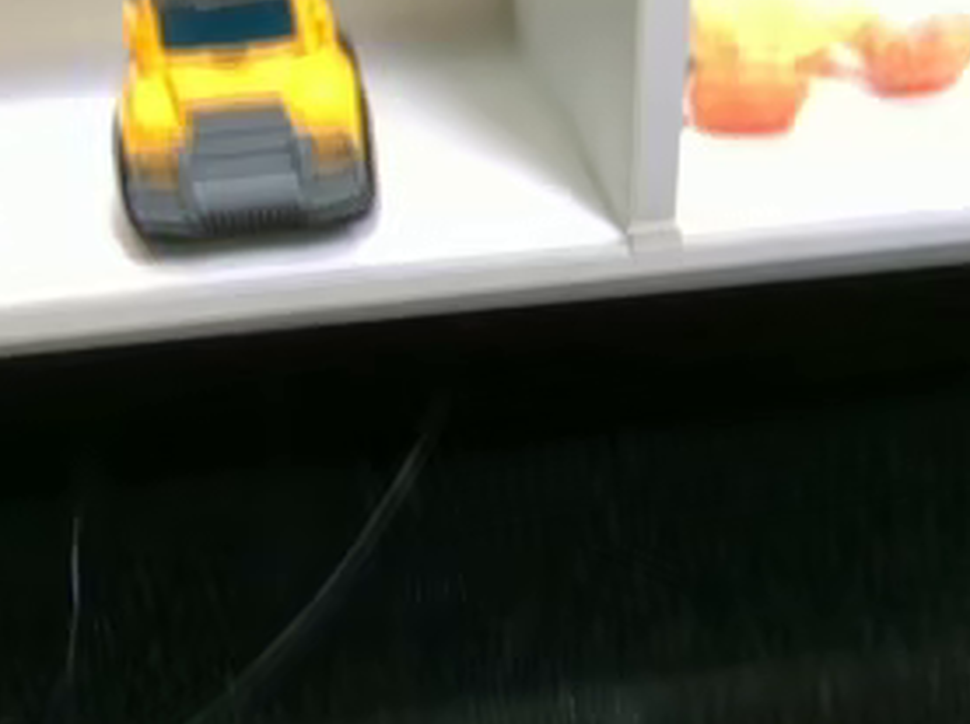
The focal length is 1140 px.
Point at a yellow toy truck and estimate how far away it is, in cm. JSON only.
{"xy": [243, 131], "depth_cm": 26.5}
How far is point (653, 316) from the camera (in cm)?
44.2
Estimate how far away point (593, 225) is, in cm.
28.8
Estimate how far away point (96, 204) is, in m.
0.313
